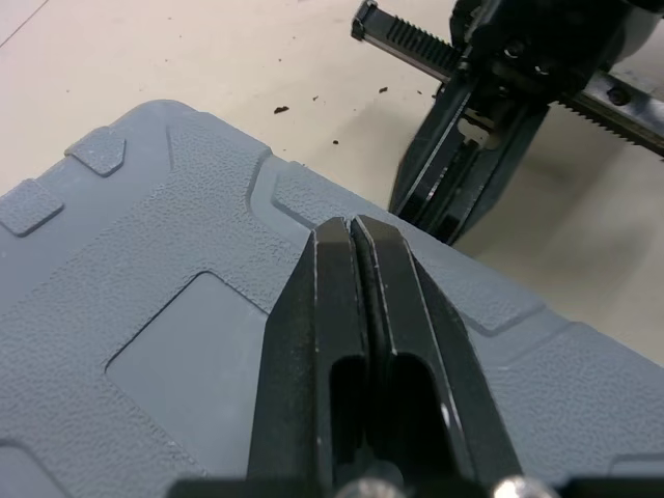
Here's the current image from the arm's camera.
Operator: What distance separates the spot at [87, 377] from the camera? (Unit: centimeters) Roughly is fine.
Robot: Approx. 9 cm.
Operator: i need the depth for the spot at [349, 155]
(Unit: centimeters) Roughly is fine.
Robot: Approx. 20 cm.
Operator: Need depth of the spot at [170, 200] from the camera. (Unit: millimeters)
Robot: Approx. 114 mm.
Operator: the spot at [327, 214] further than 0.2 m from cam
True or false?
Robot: False.
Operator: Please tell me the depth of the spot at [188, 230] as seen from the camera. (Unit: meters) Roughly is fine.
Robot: Approx. 0.11 m.
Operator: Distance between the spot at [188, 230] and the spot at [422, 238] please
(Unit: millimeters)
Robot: Approx. 68 mm.
